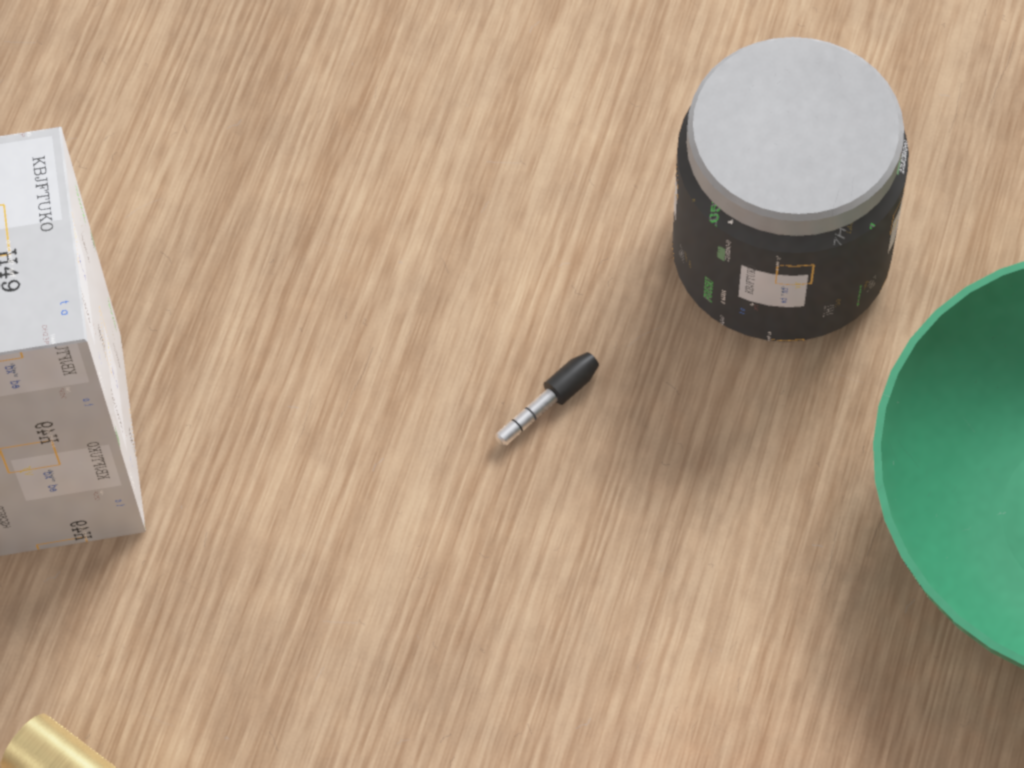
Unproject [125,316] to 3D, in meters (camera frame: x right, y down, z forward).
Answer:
(-0.158, -0.028, 1.251)

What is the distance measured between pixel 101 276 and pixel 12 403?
0.355 feet

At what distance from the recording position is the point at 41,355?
1067mm

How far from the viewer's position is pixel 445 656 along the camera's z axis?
1180mm

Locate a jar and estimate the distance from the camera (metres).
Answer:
(788,189), 1.158 metres

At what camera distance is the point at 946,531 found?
1.185m

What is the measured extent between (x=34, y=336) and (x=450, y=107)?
0.940 feet

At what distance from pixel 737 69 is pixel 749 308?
97 millimetres

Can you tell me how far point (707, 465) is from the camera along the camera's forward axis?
121.5 cm

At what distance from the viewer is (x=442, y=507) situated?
1209 mm

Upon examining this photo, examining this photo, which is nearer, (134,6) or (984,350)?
(984,350)

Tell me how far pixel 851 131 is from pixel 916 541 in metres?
0.158

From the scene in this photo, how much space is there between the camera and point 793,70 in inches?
46.55

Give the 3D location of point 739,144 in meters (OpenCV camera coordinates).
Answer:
(0.087, -0.091, 1.168)

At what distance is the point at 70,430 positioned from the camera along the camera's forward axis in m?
1.120

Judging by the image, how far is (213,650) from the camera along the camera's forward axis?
118.3 centimetres

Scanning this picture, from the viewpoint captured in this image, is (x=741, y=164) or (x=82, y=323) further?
(x=741, y=164)

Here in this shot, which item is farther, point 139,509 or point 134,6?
point 134,6
